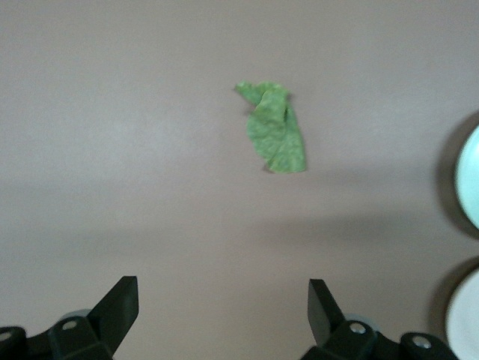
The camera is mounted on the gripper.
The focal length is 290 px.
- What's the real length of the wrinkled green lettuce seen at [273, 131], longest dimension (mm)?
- 128 mm.
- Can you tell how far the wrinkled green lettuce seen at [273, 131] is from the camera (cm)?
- 40.2 cm.
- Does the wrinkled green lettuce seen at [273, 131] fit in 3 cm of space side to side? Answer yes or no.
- no
